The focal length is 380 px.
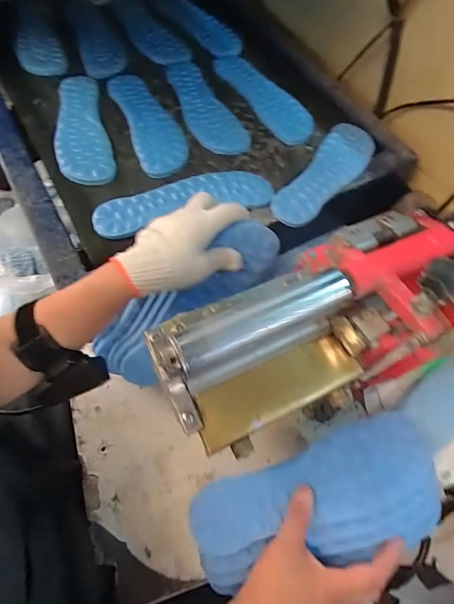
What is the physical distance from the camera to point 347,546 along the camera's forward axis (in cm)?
34.5

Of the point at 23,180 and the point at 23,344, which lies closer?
the point at 23,344

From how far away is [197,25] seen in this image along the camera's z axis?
0.753 metres

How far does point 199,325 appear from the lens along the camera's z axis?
293mm

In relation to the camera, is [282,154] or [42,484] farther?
[282,154]

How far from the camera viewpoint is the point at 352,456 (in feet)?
1.227

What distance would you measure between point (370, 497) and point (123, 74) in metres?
0.744

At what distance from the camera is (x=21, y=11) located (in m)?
0.724

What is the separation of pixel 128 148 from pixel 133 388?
370 mm

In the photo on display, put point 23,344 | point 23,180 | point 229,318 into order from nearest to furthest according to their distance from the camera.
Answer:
1. point 229,318
2. point 23,344
3. point 23,180

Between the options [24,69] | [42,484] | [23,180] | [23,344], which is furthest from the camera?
[24,69]

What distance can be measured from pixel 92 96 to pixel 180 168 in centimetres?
22.1

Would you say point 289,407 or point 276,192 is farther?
point 276,192

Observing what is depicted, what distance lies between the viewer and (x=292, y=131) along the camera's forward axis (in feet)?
2.064

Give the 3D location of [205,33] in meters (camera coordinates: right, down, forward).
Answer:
(-0.042, -0.529, 0.741)

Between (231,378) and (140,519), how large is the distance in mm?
257

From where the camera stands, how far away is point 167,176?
0.561 meters

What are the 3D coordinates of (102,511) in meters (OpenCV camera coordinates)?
(-0.150, 0.253, 0.453)

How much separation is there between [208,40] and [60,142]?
0.383m

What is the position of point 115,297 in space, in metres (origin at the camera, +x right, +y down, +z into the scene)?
(-0.104, -0.004, 0.352)

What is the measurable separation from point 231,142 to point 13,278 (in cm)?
56.6

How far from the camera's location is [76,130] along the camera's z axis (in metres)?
0.586

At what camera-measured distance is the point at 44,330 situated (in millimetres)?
358
